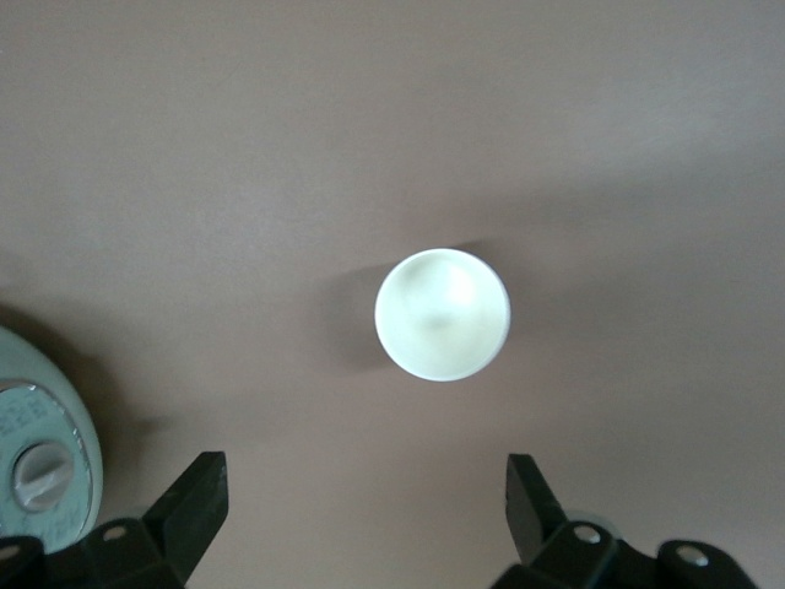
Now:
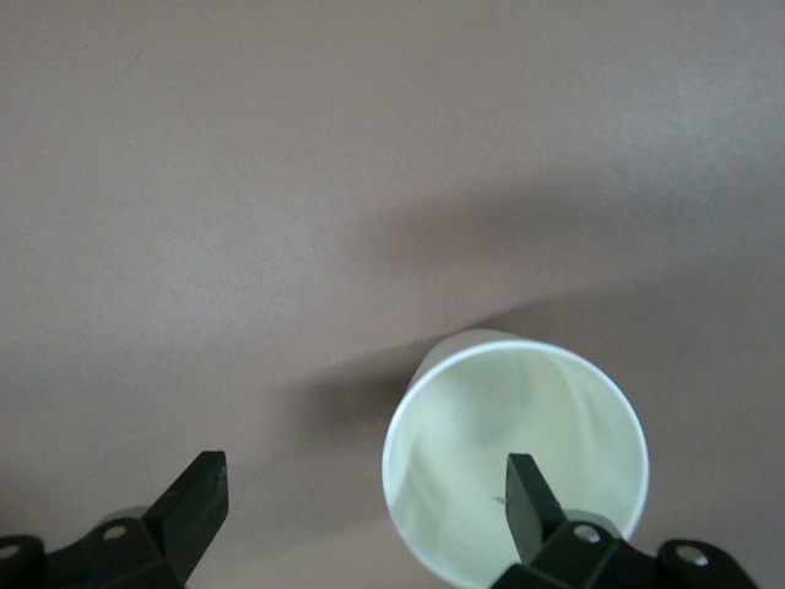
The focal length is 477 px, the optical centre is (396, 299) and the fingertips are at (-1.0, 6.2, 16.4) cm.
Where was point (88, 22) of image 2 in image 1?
[205, 43]
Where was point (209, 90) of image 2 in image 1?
[282, 94]
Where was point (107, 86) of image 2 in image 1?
[214, 86]
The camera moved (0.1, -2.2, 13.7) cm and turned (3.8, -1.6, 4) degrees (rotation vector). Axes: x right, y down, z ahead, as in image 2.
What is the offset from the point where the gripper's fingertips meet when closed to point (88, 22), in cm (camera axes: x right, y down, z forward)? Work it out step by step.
Same point in image 1: (205, 43)
Lens distortion: small
With the camera's turn undone = (205, 43) rotated by (-3.8, 1.6, -4) degrees = (210, 98)
Disparity in x = 210 − 88 = 122 px
Pixels from centre = 210 − 396 = -186 px
Depth = (focal length × move right − pixels from centre × move ahead) / disparity = (477 × 0.1 − (-186) × 13.7) / 122 = (47.7 − (-2548.2)) / 122 = 2595.9 / 122 = 21.3 cm
Right of the camera ≈ -13.9 cm
Down from the camera ≈ -12.5 cm
From the fingertips = (right, down, depth) − fingertips = (-13.9, -12.5, 21.3) − (-1.0, 6.2, 16.4) = (-12.9, -18.7, 4.9) cm
Between the fingers? no
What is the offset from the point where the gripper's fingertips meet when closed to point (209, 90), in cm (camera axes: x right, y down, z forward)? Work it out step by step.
Same point in image 1: (282, 94)
Lens distortion: small
With the camera's turn undone = (282, 94) rotated by (-3.8, 1.6, -4) degrees = (286, 139)
Disparity in x = 286 − 209 = 77 px
Pixels from centre = 286 − 396 = -110 px
Depth = (focal length × move right − pixels from centre × move ahead) / disparity = (477 × 0.1 − (-110) × 13.7) / 77 = (47.7 − (-1507)) / 77 = 1554.7 / 77 = 20.2 cm
Right of the camera ≈ -8.1 cm
Down from the camera ≈ -9.0 cm
From the fingertips = (right, down, depth) − fingertips = (-8.1, -9.0, 20.2) − (-1.0, 6.2, 16.4) = (-7.1, -15.2, 3.8) cm
Between the fingers? no
